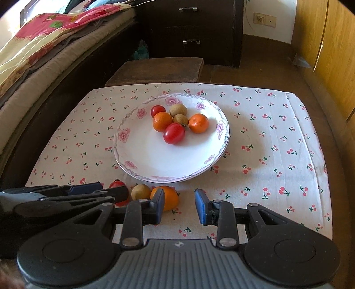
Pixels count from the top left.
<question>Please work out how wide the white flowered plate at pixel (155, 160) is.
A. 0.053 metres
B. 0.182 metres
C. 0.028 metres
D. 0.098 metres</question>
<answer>B</answer>
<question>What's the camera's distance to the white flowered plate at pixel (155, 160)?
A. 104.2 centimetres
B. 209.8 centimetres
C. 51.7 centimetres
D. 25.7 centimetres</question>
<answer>D</answer>
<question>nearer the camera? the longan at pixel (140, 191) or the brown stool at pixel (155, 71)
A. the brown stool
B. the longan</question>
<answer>B</answer>
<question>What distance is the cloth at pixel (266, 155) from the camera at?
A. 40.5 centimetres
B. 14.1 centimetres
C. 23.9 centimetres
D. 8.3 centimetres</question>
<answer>C</answer>
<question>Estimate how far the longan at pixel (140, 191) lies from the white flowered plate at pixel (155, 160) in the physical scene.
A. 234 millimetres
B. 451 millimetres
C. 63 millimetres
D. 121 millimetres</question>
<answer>C</answer>
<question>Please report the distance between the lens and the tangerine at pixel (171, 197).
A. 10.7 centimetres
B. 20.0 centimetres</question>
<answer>B</answer>
